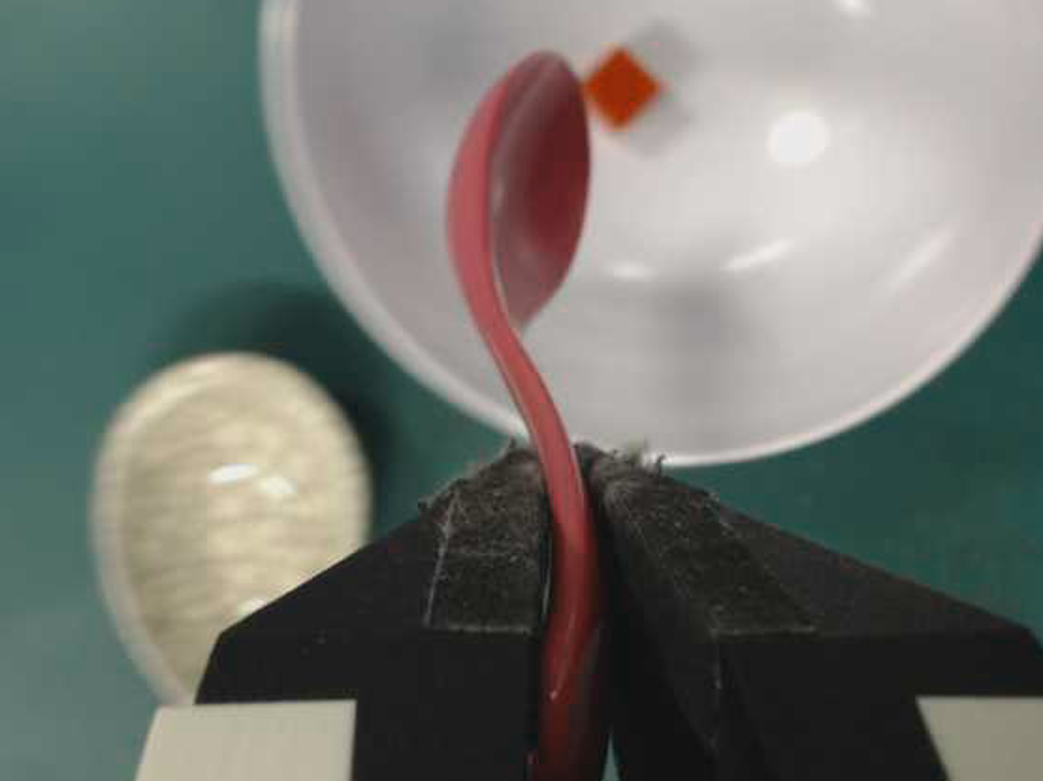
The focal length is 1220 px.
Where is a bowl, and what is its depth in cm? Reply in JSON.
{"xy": [855, 288], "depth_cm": 26.3}
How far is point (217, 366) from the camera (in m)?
0.285
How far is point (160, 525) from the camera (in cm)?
30.5
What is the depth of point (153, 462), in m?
0.298
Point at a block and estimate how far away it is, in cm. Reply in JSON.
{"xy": [622, 85], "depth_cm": 27.6}
